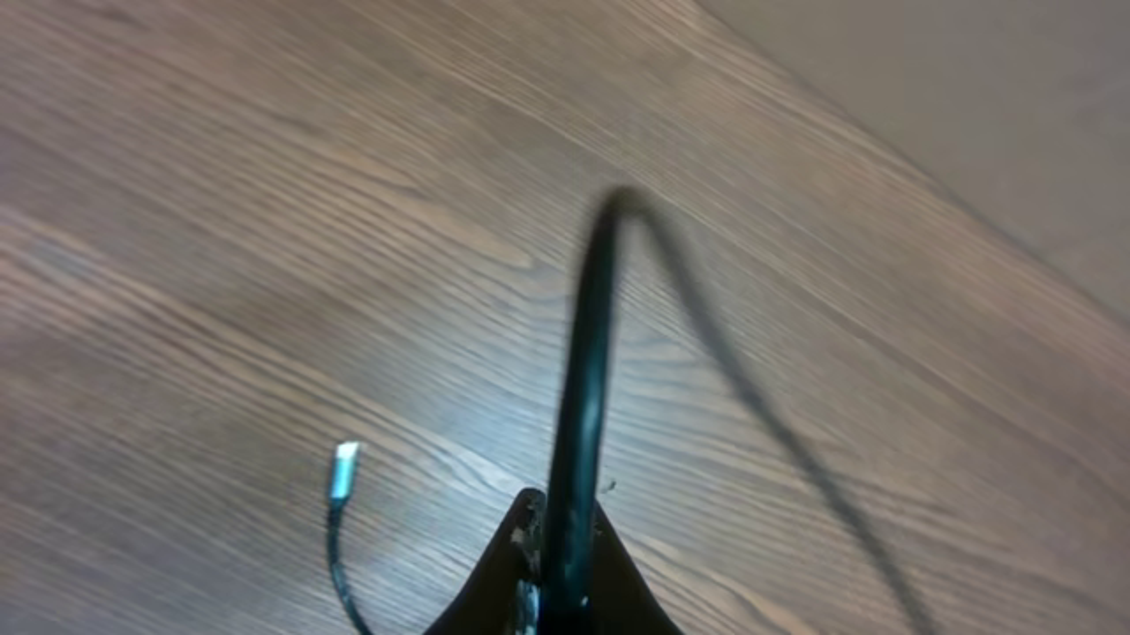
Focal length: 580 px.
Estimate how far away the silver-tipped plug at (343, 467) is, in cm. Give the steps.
True size ≈ 3.2 cm
Endpoints: (337, 502), (349, 442)
Size in the image = √((349 − 337)² + (502 − 442)²) = 61 px
Distance from the camera = focal length × true size ÷ size in the image = 580 × 3.2 ÷ 61 = 30.4 cm
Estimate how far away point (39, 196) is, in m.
0.29
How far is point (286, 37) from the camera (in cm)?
34.4
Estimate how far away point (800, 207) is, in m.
0.44
